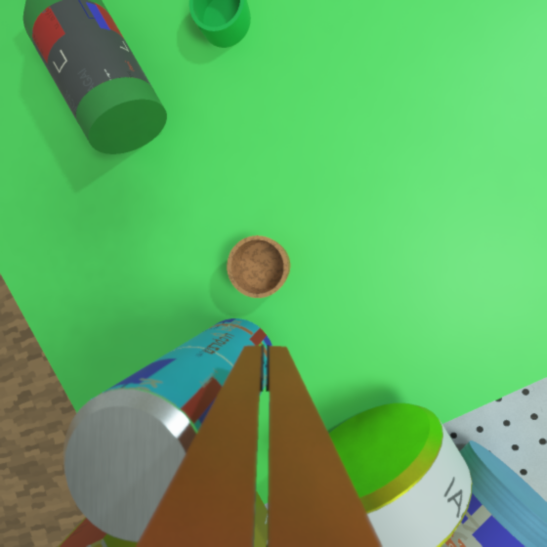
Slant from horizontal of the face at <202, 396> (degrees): 90
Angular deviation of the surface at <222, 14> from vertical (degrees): 90
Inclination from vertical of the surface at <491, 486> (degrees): 39
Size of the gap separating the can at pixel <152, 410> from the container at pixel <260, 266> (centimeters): 2
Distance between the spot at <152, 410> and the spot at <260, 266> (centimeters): 13
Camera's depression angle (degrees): 79
